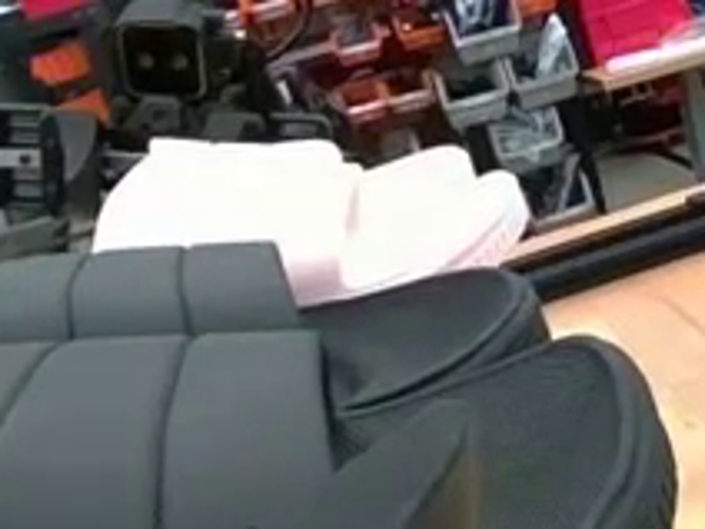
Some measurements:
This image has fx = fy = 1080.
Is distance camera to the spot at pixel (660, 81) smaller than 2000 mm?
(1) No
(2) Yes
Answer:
(1)
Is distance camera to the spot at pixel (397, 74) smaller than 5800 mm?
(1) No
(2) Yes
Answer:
(2)
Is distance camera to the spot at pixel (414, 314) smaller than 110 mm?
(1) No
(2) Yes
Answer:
(1)
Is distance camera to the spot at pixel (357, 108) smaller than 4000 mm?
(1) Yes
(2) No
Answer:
(1)
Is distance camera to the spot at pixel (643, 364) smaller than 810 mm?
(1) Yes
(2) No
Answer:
(1)
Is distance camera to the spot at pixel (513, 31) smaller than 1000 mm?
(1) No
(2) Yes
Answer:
(1)
